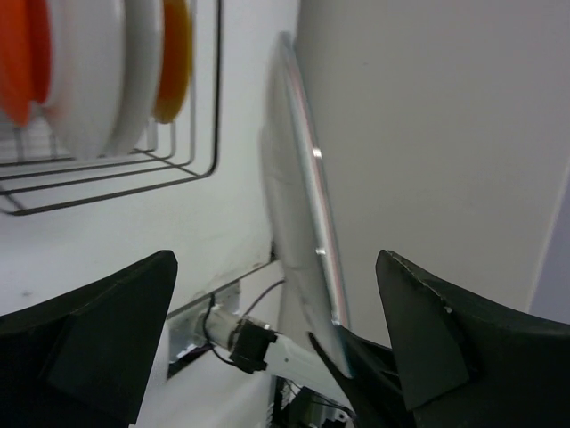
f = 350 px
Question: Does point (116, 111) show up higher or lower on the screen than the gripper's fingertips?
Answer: higher

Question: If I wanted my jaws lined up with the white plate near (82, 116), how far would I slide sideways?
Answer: left: 13.8 centimeters

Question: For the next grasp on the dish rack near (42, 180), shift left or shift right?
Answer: left

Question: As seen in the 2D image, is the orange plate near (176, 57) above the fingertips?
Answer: yes

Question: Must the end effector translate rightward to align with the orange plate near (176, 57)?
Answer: no

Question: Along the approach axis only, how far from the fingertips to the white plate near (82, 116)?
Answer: 12.7 centimeters

